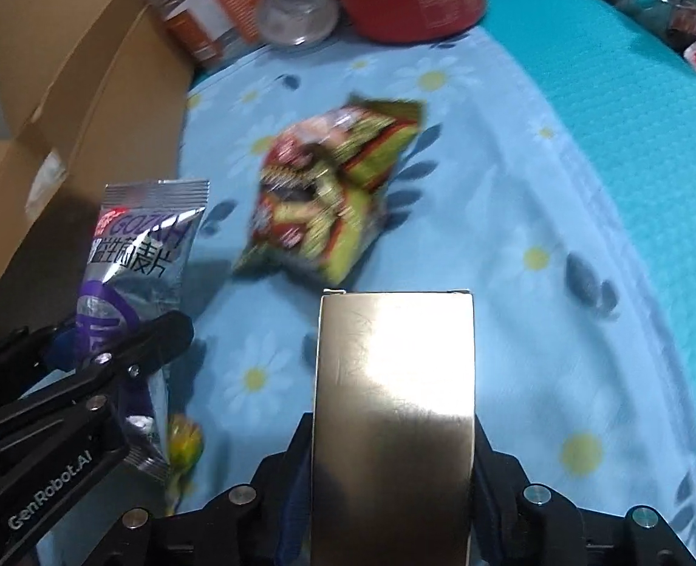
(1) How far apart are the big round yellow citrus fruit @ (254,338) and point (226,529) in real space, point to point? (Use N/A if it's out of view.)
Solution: N/A
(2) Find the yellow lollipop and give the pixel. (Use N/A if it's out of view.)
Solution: (184,436)
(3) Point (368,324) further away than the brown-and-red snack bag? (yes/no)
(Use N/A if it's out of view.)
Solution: no
